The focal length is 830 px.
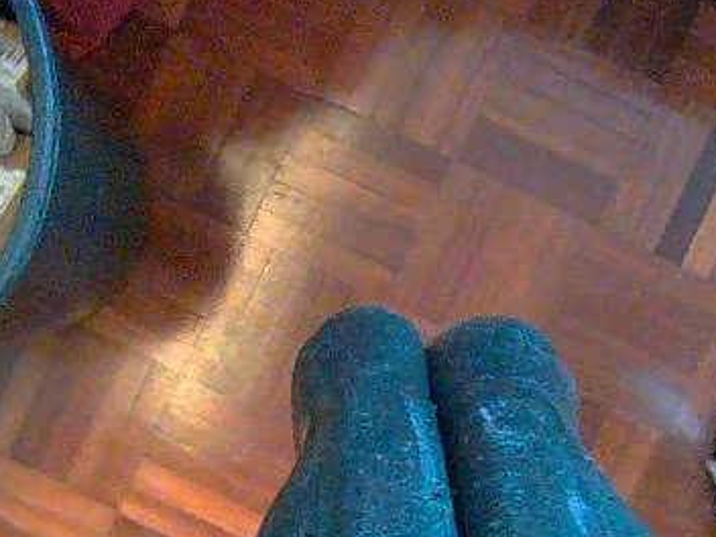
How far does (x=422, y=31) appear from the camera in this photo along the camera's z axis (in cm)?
67.1

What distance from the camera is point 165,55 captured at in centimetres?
67.5

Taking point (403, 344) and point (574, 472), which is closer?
point (574, 472)

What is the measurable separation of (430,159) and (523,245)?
4.00 inches

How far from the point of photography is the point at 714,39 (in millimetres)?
665

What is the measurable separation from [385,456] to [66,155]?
0.378 m

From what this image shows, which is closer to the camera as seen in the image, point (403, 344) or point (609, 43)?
point (403, 344)

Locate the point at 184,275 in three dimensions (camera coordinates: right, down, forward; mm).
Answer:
(-140, 6, 670)

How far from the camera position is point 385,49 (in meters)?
0.671

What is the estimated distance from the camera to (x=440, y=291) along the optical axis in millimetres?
661

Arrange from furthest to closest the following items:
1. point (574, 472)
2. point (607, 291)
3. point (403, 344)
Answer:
point (607, 291)
point (403, 344)
point (574, 472)

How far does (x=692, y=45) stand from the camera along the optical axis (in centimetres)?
66.5

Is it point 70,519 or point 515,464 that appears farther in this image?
point 70,519

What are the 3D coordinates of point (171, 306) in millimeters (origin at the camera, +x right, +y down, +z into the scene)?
(-150, 31, 669)

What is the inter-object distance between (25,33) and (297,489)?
1.228ft

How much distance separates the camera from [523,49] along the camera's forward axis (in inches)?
26.30

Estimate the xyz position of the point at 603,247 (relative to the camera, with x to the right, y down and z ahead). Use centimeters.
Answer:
(19.7, -1.7, 66.0)

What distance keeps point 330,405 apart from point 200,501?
0.627 meters

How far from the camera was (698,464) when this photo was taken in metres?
0.649

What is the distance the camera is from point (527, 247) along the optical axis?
0.661 m

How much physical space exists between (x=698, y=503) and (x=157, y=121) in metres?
0.534

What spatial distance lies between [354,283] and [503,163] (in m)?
0.153

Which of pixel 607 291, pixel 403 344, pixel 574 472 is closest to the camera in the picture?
pixel 574 472
